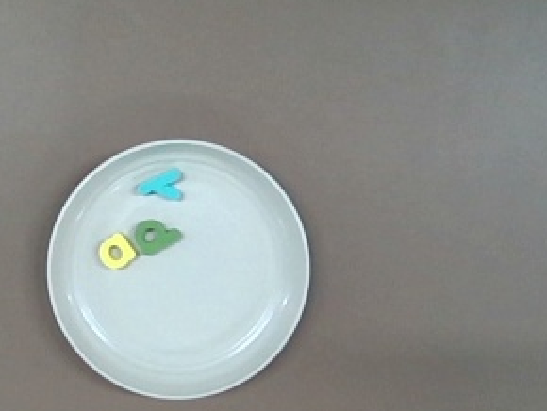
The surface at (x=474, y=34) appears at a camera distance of 59.9 cm.
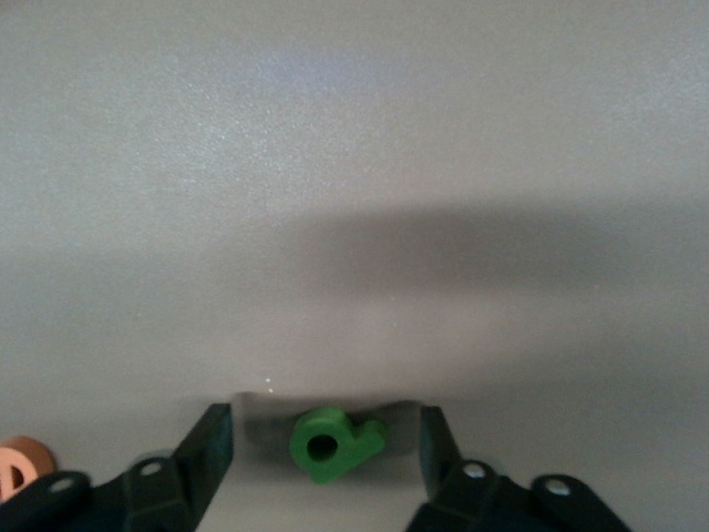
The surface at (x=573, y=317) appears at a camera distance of 14.8 cm.
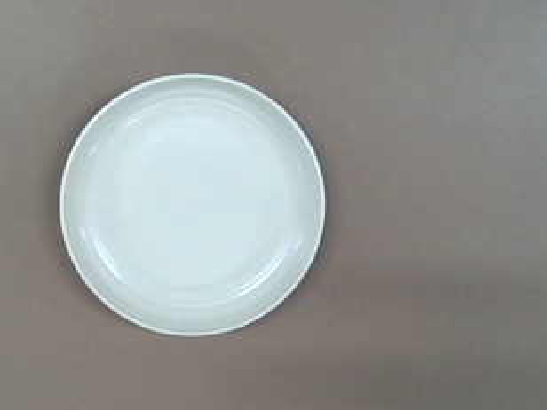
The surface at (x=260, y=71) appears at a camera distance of 53.0 cm.
